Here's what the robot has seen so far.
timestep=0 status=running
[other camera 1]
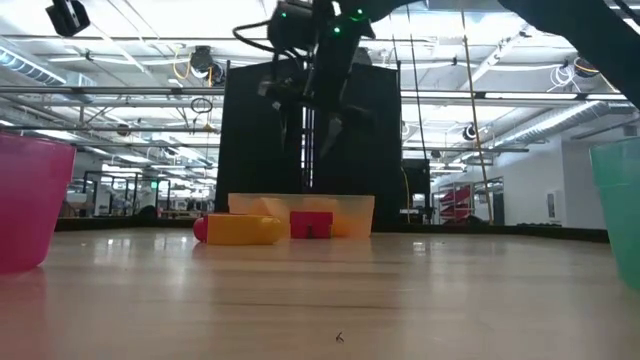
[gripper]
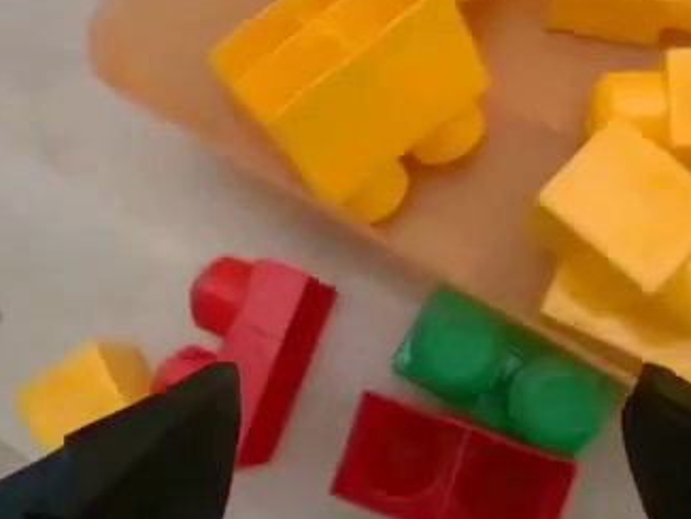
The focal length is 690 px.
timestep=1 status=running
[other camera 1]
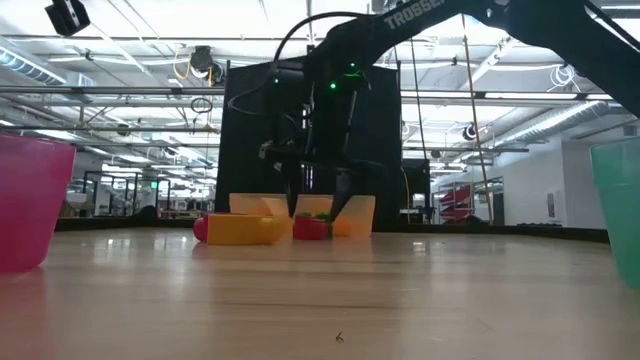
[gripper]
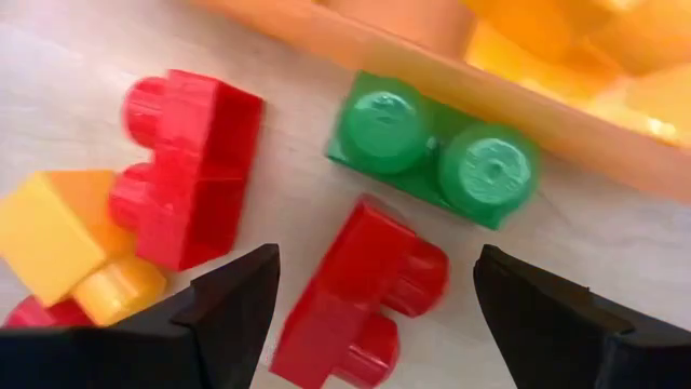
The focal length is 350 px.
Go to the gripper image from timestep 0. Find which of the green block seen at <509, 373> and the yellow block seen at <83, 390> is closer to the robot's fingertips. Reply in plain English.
The nearer one: the green block.

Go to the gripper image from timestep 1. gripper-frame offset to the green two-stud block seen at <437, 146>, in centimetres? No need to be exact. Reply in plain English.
Looks like 2 centimeters right, 3 centimeters up and 2 centimeters forward.

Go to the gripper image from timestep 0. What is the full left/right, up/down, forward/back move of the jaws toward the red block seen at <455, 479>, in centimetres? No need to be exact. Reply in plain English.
1 centimeter right, 7 centimeters down and 7 centimeters forward, gripper frame.

